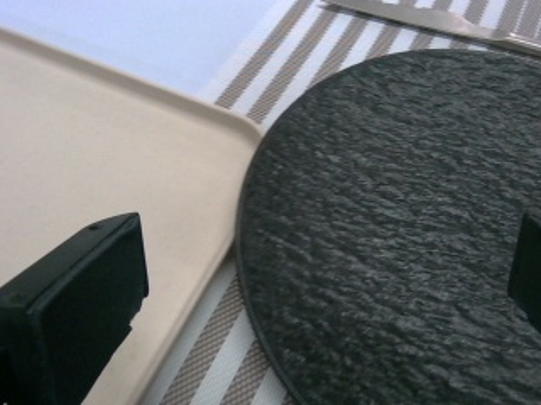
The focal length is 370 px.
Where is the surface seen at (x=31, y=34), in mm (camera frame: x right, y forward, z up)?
(-173, 275, 122)

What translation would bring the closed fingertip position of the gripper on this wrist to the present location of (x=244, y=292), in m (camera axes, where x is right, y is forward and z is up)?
(-0.026, 0.036, -0.030)

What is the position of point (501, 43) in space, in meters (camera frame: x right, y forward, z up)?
(0.147, 0.223, 0.101)

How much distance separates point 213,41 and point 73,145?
0.114 metres

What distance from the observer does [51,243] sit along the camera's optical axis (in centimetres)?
19.4

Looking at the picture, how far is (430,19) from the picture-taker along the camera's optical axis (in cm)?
24.2

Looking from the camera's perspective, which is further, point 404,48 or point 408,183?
point 404,48

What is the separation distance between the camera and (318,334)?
14.2 cm

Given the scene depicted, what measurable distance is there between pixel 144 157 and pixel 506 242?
190 millimetres

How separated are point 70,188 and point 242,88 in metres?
0.115

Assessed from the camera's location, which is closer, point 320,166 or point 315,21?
point 320,166

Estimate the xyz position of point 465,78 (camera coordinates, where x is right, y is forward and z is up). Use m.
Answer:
(0.106, 0.193, 0.068)

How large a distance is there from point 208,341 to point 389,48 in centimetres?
20.7

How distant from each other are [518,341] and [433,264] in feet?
0.139

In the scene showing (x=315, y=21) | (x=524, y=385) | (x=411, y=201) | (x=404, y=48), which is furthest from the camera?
(x=315, y=21)

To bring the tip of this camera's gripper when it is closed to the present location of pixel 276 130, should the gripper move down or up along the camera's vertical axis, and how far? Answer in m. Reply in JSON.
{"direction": "up", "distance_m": 0.042}

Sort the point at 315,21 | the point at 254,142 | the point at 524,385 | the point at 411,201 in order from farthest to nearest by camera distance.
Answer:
1. the point at 315,21
2. the point at 254,142
3. the point at 411,201
4. the point at 524,385

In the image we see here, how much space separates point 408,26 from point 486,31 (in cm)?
4.9

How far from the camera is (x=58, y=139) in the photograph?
22.6 centimetres

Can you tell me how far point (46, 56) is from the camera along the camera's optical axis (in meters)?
0.256

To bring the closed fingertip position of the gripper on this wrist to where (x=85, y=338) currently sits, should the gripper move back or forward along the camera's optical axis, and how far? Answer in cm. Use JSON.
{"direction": "back", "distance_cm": 4.2}

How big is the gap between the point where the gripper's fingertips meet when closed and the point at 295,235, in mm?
52

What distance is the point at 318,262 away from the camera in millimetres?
158

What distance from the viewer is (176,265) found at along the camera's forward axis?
18.2 centimetres

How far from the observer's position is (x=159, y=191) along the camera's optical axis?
20.2cm

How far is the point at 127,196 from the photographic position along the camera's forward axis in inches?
7.98

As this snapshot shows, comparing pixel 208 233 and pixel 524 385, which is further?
pixel 208 233
